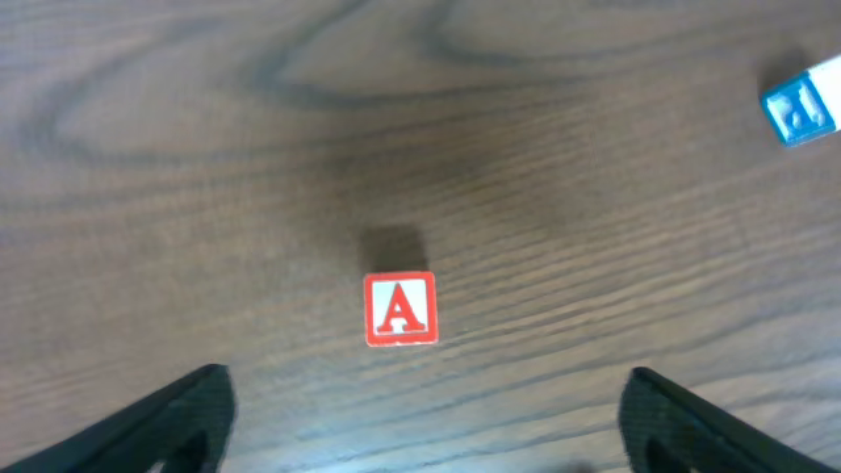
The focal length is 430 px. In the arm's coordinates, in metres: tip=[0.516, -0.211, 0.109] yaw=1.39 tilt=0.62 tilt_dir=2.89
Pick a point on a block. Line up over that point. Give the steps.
Block: at (401, 304)
Where the gripper would land: (408, 344)
Error right in the image ≈ -0.004 m
Error up in the image ≈ 0.019 m
Image right, in the arm's axes = (cos(yaw), sin(yaw)) = (cos(1.39), sin(1.39)) = (0.180, 0.984)
Image up, in the arm's axes = (-sin(yaw), cos(yaw)) = (-0.984, 0.180)
Move = error right × image right + error up × image up = -0.004 × (0.180, 0.984) + 0.019 × (-0.984, 0.180) = (-0.019, -0.001) m
New position = tip + move = (0.516, -0.211) + (-0.019, -0.001) = (0.497, -0.212) m
Distance to move = √((-0.019)² + (-0.001)²) = 0.019 m
Lined up before the move (within 0.02 m)? 0.019 < 0.02, so yes
